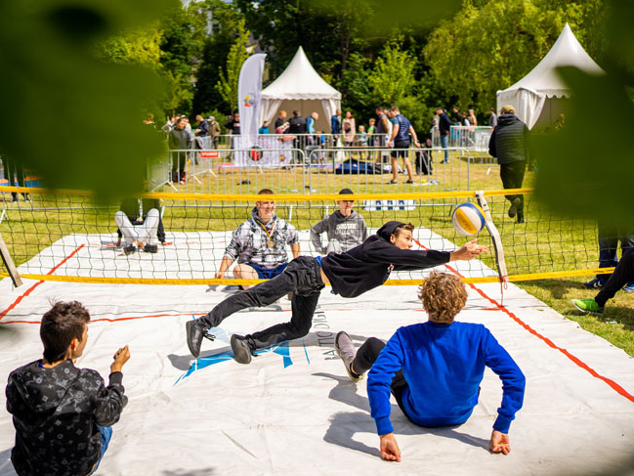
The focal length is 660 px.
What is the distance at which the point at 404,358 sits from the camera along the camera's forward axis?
126 inches

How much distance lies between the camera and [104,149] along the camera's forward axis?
528mm

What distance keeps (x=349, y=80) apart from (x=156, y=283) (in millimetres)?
5333

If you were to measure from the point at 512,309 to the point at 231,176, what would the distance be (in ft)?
37.5

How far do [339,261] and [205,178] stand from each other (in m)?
11.2

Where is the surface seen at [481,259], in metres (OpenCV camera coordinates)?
(1.91, 0.25, 7.62)

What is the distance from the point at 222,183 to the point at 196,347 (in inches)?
419

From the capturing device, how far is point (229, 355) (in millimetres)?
4628

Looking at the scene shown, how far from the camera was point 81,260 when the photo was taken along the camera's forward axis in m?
7.68

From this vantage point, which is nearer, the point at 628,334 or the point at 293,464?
the point at 293,464

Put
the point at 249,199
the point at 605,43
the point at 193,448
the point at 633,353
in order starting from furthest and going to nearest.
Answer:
the point at 249,199
the point at 633,353
the point at 193,448
the point at 605,43

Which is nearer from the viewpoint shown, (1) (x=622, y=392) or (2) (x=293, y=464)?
(2) (x=293, y=464)

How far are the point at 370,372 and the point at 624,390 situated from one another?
1716mm

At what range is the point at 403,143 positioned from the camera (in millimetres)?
14129

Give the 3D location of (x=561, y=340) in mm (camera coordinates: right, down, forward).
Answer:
(1780, 748, 4776)

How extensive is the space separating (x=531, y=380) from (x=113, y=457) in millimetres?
2487

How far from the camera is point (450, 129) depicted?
20.7m

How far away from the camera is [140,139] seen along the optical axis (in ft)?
1.70

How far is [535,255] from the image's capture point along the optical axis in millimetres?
7458

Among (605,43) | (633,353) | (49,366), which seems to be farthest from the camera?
(633,353)

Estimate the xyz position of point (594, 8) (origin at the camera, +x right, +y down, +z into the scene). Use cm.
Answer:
(20, -17, 49)

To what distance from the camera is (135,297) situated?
6064mm

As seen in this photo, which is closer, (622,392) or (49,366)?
(49,366)
